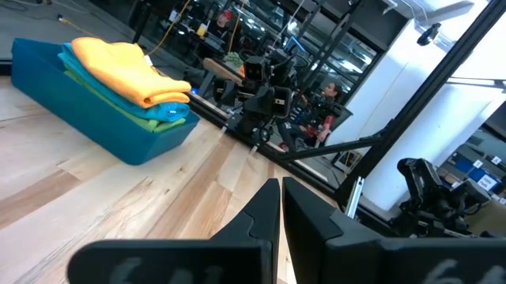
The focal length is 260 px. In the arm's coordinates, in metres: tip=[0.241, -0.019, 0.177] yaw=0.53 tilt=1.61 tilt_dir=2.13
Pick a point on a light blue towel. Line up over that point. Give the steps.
Light blue towel: pixel (168, 111)
Going straight down, the gripper lands: below the image
Offset right in the image ≈ -0.118 m
Offset up in the image ≈ 0.327 m
Image right, in the arm's axes = (cos(yaw), sin(yaw)) = (cos(0.53), sin(0.53)) = (0.863, 0.506)
Image up, in the arm's axes = (-sin(yaw), cos(yaw)) = (-0.506, 0.863)
Move = offset right × image right + offset up × image up = -0.118 × (0.863, 0.506) + 0.327 × (-0.506, 0.863) = (-0.267, 0.222) m
Goal = tip + move = (0.241, -0.019) + (-0.267, 0.222) = (-0.026, 0.203) m
Distance to move = √((-0.267)² + 0.222²) = 0.347 m
Lined up to begin with (within 0.02 m)? 0.347 ≥ 0.02, so no
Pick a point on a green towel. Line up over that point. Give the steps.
Green towel: pixel (152, 125)
Going straight down, the gripper lands: below the image
Offset right in the image ≈ -0.123 m
Offset up in the image ≈ 0.292 m
Image right, in the arm's axes = (cos(yaw), sin(yaw)) = (cos(0.53), sin(0.53)) = (0.863, 0.506)
Image up, in the arm's axes = (-sin(yaw), cos(yaw)) = (-0.506, 0.863)
Move = offset right × image right + offset up × image up = -0.123 × (0.863, 0.506) + 0.292 × (-0.506, 0.863) = (-0.254, 0.190) m
Goal = tip + move = (0.241, -0.019) + (-0.254, 0.190) = (-0.013, 0.171) m
Distance to move = √((-0.254)² + 0.190²) = 0.317 m
Lined up to begin with (within 0.02 m)? 0.317 ≥ 0.02, so no
